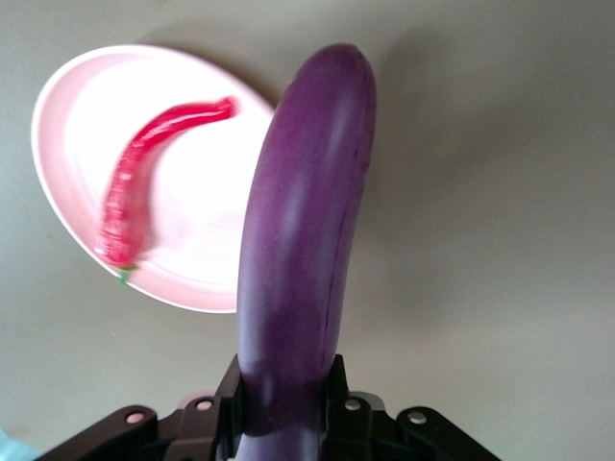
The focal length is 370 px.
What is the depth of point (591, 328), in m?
0.27
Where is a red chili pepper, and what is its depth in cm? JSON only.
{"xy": [125, 225], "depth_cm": 27.2}
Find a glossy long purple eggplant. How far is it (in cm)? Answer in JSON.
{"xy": [306, 192], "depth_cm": 11.3}
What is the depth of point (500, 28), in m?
0.18
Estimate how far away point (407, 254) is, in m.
0.27
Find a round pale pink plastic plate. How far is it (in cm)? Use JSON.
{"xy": [106, 93], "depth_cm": 22.3}
